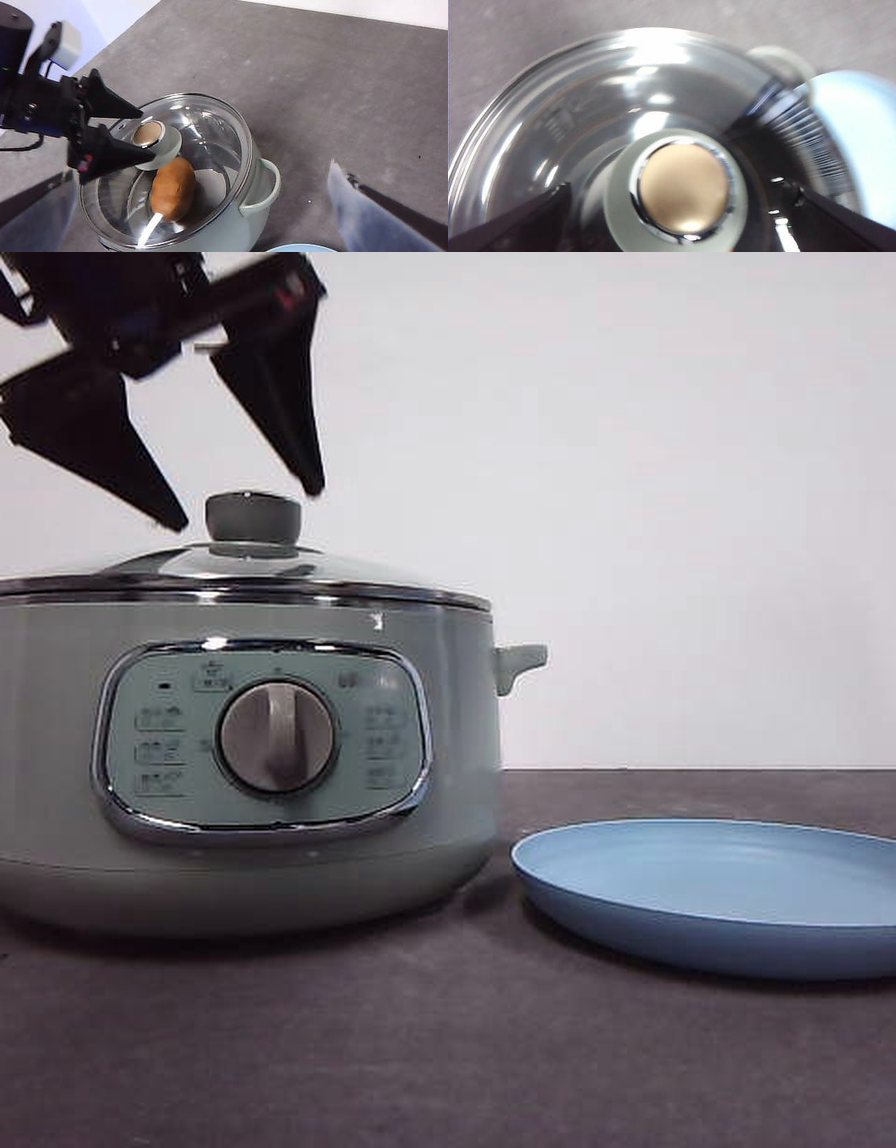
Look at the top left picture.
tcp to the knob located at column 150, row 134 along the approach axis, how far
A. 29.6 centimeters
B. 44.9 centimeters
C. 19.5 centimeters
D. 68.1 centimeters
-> A
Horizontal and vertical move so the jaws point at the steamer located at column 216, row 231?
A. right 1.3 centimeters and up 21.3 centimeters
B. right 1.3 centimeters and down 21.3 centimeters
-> B
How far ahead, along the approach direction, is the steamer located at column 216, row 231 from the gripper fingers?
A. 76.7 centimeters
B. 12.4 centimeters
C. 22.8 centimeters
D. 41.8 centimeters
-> C
